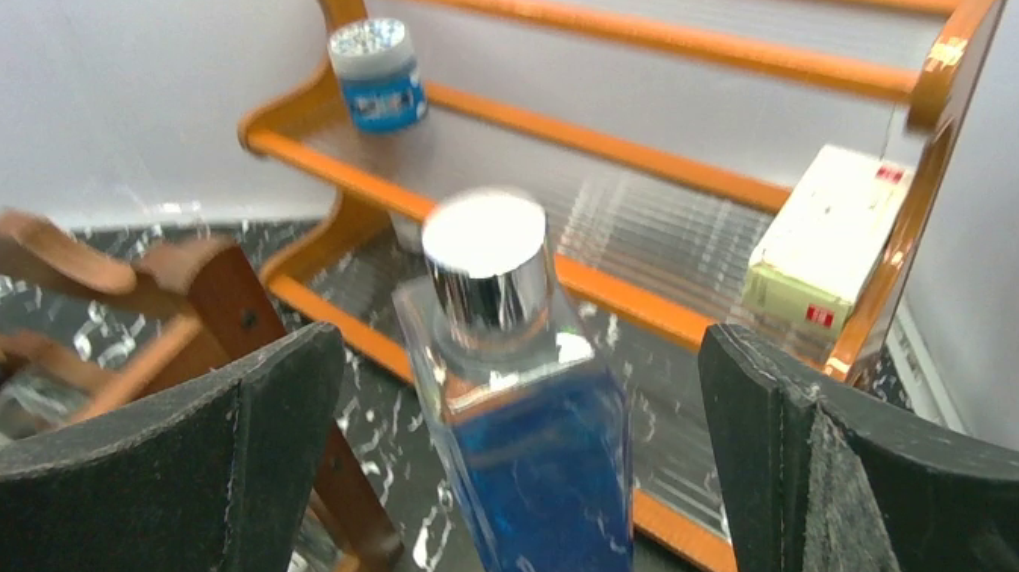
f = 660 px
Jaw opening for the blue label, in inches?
I'd say 1.6 in.
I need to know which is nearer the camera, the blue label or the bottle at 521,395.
The bottle is nearer.
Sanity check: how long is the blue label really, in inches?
2.4 in.
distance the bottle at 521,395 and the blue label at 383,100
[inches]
roughly 15.3 in
